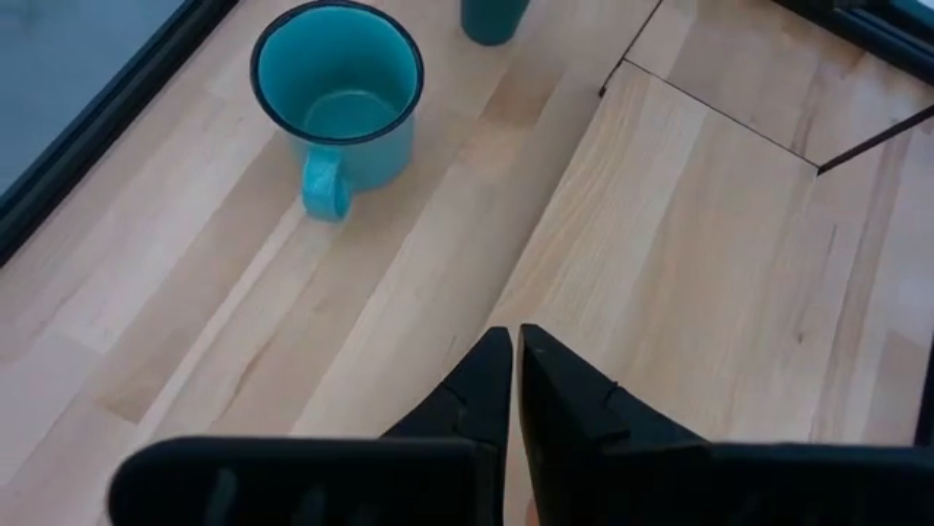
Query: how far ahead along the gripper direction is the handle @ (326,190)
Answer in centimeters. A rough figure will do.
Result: 22
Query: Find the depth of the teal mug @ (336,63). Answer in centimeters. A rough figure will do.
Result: 37
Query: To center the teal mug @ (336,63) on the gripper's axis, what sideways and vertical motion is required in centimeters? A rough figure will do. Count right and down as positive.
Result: [-12, -8]
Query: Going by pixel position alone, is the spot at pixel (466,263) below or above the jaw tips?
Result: above
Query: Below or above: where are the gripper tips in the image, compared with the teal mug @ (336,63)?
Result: below
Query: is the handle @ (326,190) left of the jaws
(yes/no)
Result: yes
